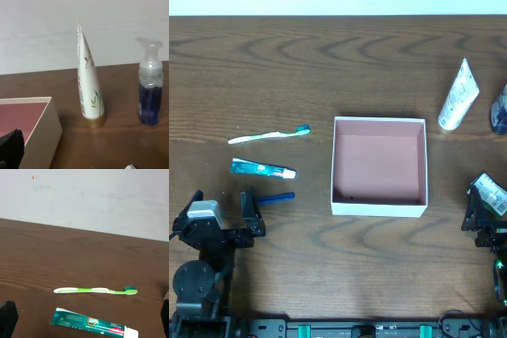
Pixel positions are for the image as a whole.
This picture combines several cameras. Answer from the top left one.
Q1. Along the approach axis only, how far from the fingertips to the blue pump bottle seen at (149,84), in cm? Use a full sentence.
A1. Along the tool axis, the blue pump bottle seen at (149,84) sits beyond the tool tip by 18.9 cm.

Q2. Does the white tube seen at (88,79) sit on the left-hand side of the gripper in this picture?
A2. yes

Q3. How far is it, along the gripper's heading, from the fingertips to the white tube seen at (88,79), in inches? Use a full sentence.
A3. The along-axis distance from the fingertips to the white tube seen at (88,79) works out to 7.7 in.

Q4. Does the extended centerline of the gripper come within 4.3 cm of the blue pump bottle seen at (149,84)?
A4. no

